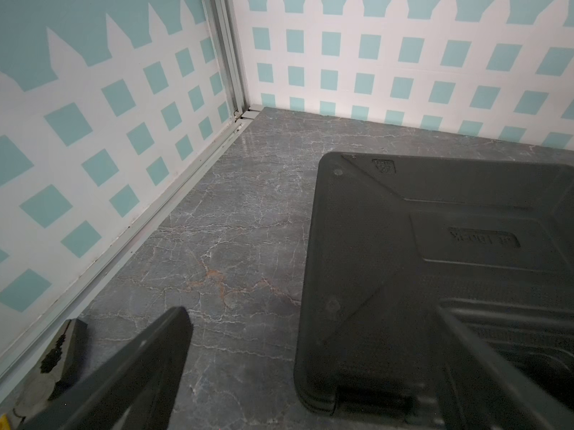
Of the spot at pixel <296, 416> and the spot at pixel <284, 43>, which sits deeper in the scene?
=> the spot at pixel <284, 43>
Is the distance from the camera to the spot at pixel <509, 42> greater than the distance to the spot at pixel <19, 328>?
=> yes
How far away from the viewer does the spot at pixel <309, 37> sit in centimeters?
=> 36.7 cm or so.
How much distance separates the camera from the spot at pixel <320, 121> in centimeters?
=> 42.2 cm from the camera.
So is the spot at pixel <337, 208> further from the camera than 30 cm, would you say?
=> no
